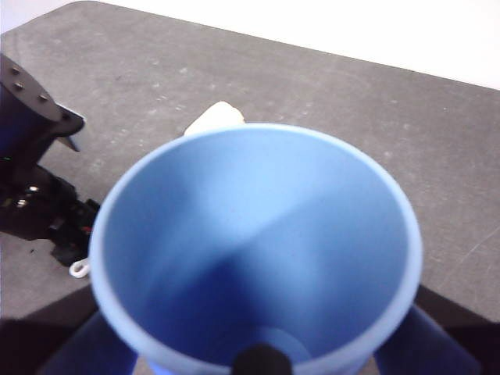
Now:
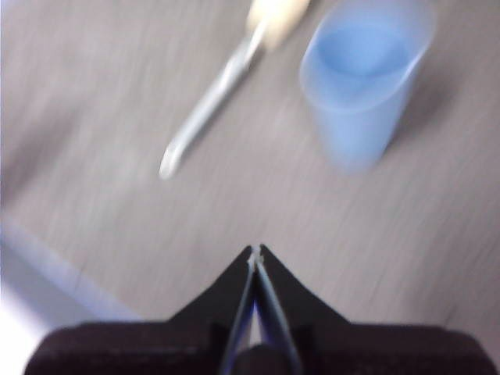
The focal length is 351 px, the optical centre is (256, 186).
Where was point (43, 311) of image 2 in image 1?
out of view
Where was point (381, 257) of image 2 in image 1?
out of view
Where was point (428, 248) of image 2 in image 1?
out of view
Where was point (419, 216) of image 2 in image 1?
hidden
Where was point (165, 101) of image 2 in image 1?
hidden
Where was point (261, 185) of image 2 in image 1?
hidden
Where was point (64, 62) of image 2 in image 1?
out of view
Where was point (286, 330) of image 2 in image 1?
on the gripper
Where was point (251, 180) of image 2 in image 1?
hidden
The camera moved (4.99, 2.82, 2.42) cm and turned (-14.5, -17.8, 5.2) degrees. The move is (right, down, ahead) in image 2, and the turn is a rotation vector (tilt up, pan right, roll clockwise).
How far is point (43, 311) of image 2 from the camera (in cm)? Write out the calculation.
In image 1: out of view, so can't triangulate
Depth ~ 36.4 cm
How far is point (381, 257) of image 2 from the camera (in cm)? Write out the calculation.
In image 1: out of view, so can't triangulate
Depth ~ 30.0 cm
